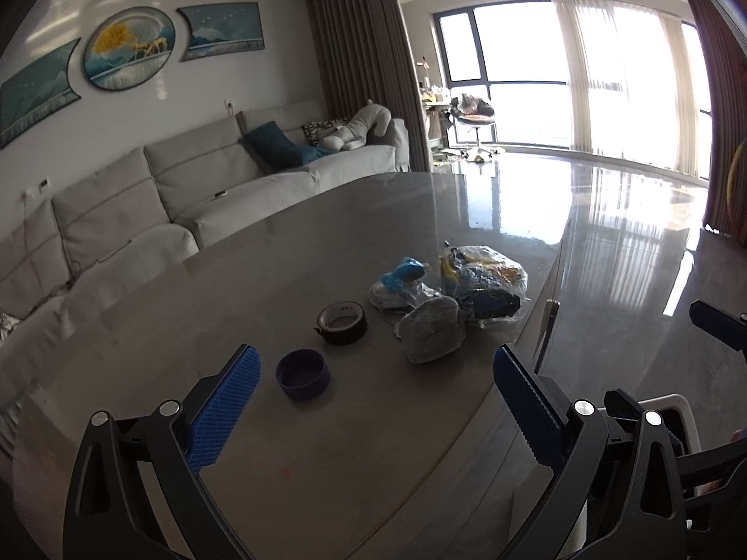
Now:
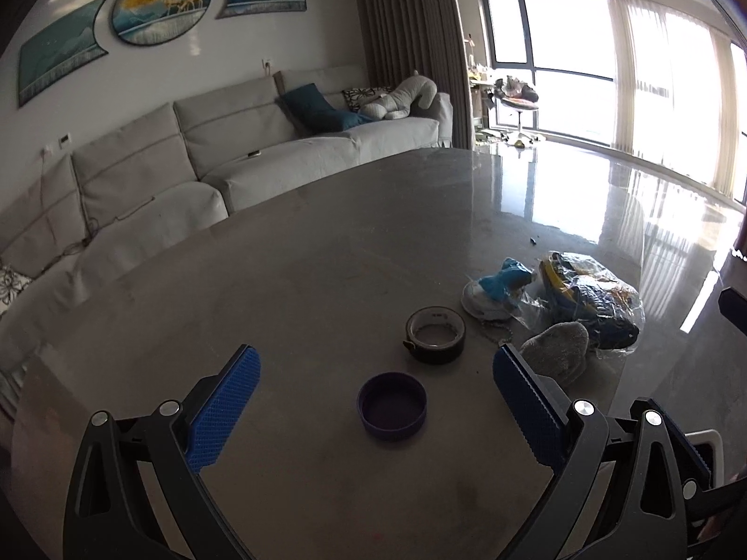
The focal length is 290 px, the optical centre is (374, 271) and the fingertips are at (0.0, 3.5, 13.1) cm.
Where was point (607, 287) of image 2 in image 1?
[490, 267]
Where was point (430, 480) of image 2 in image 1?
[329, 427]
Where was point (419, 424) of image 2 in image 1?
[323, 385]
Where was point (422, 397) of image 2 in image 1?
[324, 366]
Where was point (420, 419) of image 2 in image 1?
[320, 380]
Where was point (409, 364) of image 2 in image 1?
[322, 346]
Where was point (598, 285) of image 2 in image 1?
[481, 267]
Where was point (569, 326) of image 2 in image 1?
[437, 299]
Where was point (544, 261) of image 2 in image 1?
[443, 256]
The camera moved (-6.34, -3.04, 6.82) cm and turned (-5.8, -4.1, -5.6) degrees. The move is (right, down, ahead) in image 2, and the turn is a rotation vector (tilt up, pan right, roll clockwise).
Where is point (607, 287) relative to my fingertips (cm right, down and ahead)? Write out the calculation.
Same point in image 1: (490, 267)
Lens distortion: too large to triangulate
Depth ≈ 18.2 cm
Right of the camera ≈ 19.4 cm
Down from the camera ≈ 1.3 cm
From the fingertips = (right, down, depth) − fingertips = (19.4, 1.3, 18.2) − (0.0, 3.5, 13.1) = (19.4, -2.2, 5.1) cm
Between the fingers? no
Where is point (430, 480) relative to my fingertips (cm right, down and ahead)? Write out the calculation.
Same point in image 1: (329, 427)
Lens distortion: too large to triangulate
Depth ≈ 13.6 cm
Right of the camera ≈ 3.3 cm
Down from the camera ≈ 12.4 cm
From the fingertips = (right, down, depth) − fingertips = (3.3, 12.4, 13.6) − (0.0, 3.5, 13.1) = (3.3, 8.9, 0.5) cm
Between the fingers? no
